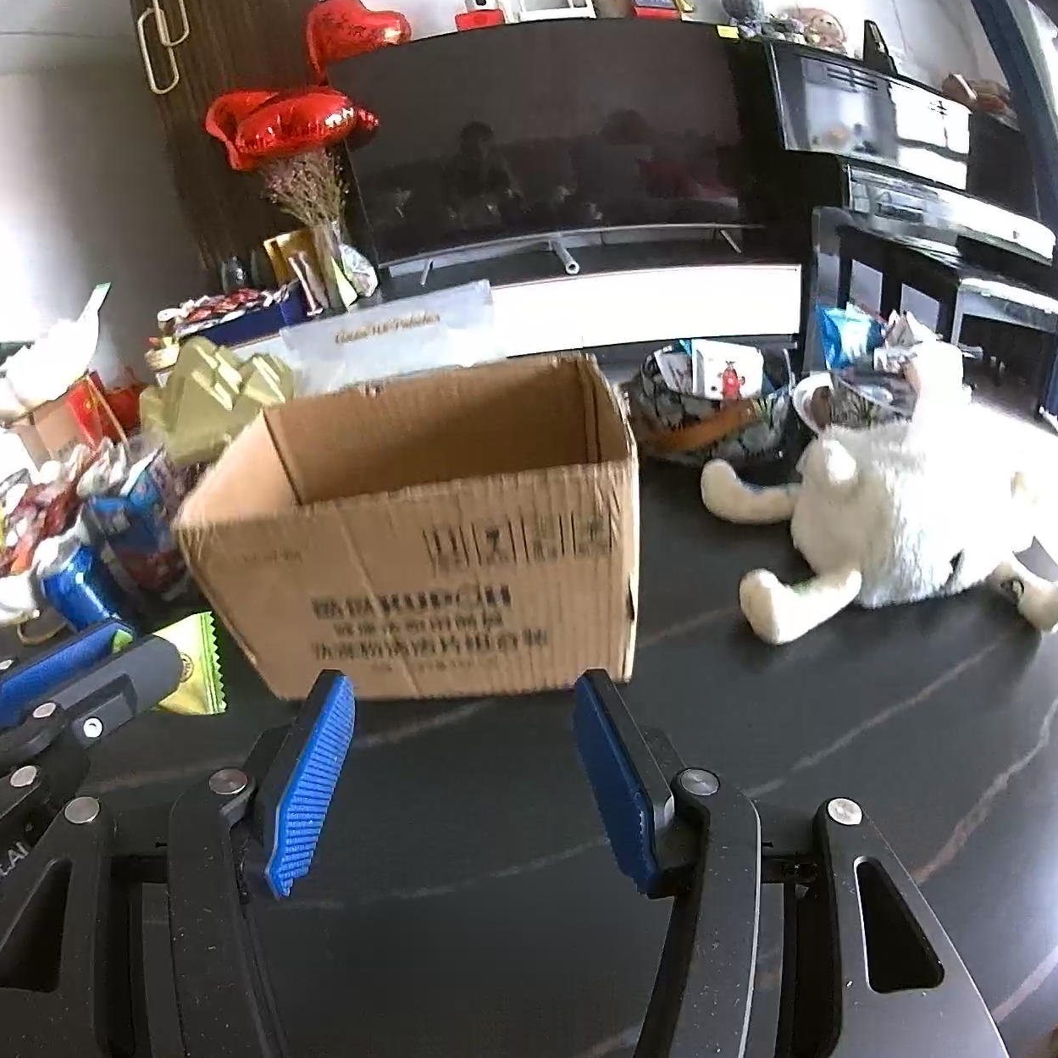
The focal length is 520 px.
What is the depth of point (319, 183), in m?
1.22
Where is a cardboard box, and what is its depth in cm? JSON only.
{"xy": [434, 535], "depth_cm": 22.6}
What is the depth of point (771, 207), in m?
1.14
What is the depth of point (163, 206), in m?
2.48
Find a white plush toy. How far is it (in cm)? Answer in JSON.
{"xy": [900, 512], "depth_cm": 23.9}
